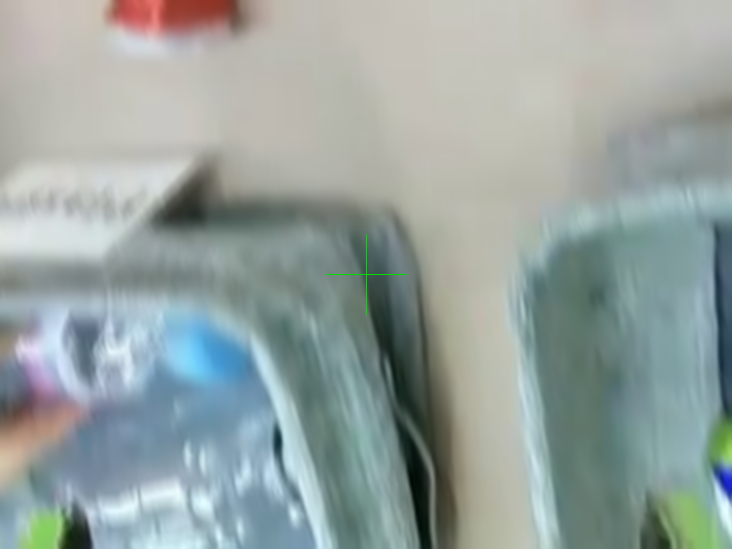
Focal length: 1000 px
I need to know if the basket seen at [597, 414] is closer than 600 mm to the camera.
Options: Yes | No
Yes
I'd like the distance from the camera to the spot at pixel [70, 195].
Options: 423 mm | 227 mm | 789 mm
423 mm
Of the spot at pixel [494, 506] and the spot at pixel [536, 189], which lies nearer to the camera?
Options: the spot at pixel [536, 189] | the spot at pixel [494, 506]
the spot at pixel [536, 189]
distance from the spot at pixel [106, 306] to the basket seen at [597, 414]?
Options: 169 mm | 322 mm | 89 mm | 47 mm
169 mm
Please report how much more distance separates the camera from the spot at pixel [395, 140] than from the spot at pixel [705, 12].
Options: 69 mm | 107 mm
69 mm
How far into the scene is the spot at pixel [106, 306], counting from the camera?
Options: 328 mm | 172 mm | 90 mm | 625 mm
328 mm
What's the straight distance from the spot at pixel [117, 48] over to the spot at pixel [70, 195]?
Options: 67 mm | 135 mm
67 mm
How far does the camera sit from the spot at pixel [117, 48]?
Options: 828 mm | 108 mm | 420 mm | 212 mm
420 mm
